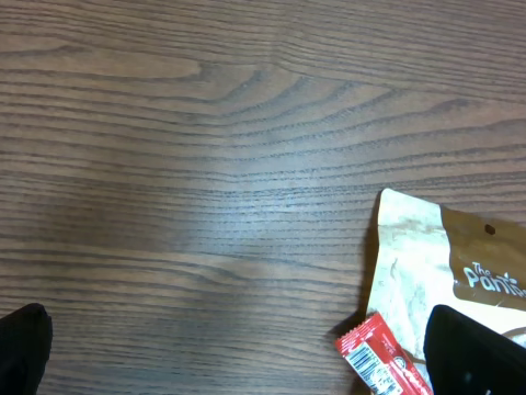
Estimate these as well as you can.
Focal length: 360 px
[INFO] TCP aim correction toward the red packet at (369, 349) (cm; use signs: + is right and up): 8, -10
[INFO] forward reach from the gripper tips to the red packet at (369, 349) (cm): 8
